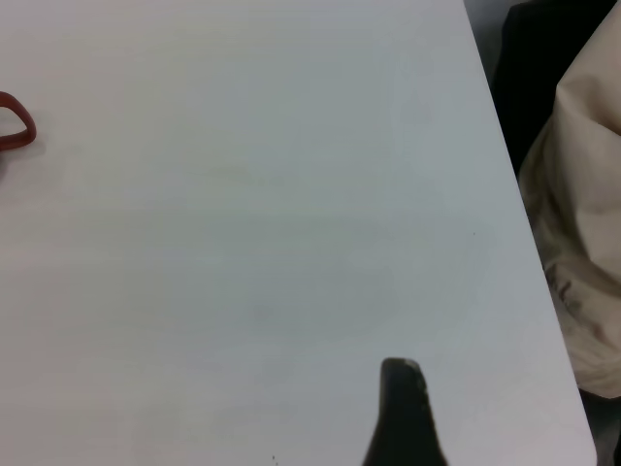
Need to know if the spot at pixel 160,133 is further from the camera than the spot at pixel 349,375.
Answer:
yes
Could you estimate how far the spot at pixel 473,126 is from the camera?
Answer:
62.4 centimeters
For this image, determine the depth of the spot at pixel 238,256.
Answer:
51.9 centimeters
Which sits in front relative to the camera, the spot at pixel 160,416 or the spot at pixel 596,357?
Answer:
the spot at pixel 160,416
